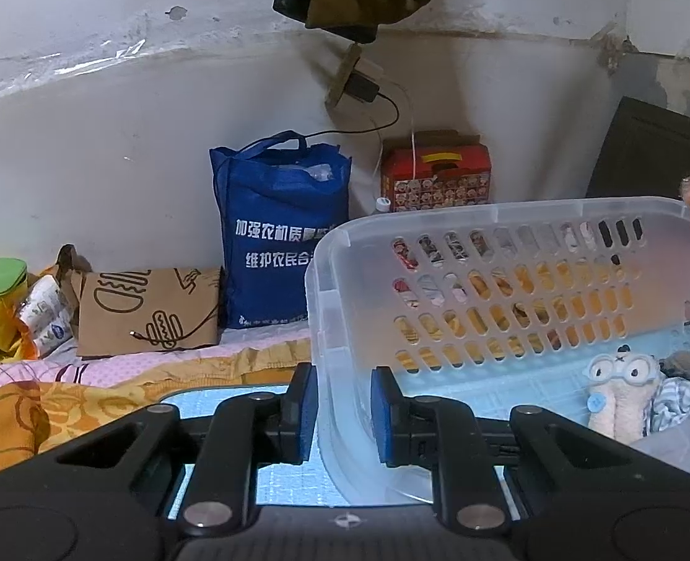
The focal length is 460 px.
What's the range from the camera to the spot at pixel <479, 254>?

0.261 m

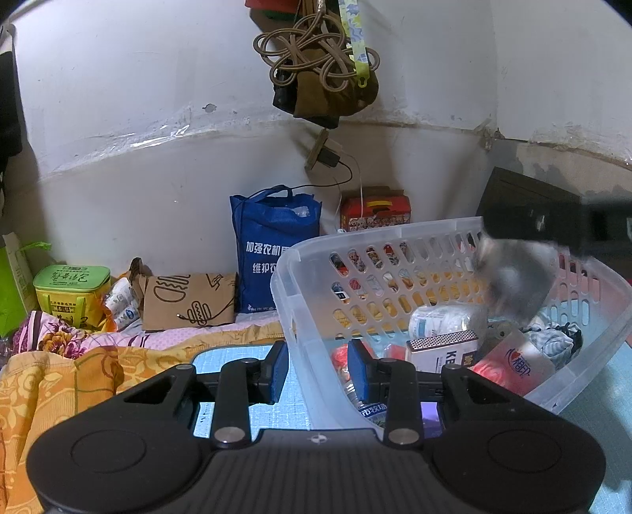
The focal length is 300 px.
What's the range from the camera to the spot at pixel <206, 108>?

0.678 m

